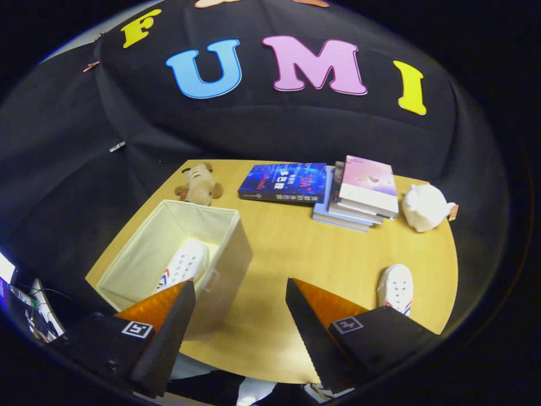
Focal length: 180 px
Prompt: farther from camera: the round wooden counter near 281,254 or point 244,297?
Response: the round wooden counter near 281,254

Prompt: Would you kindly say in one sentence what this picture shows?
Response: The picture shows a robot gripper facing a tabletop with shoes, books, a bin and a plush toy in front of a dark cloth backdrop.

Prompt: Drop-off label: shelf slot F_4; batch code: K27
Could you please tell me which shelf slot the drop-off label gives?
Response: Shelf slot F_4.

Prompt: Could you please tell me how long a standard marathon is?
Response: A standard marathon is about 42.2 kilometers long.

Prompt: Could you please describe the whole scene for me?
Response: A wide-angle view shows a light wooden table with a pale bin holding a white shoe, another white shoe, some books, a brown plush toy and a white rounded object. Behind it hangs a dark cloth with large colorful letters on it, and two dark gripper fingers with orange parts reach in from the bottom.

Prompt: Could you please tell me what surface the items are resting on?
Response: They are on a light wooden table.

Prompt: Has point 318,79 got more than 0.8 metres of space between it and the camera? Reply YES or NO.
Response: NO

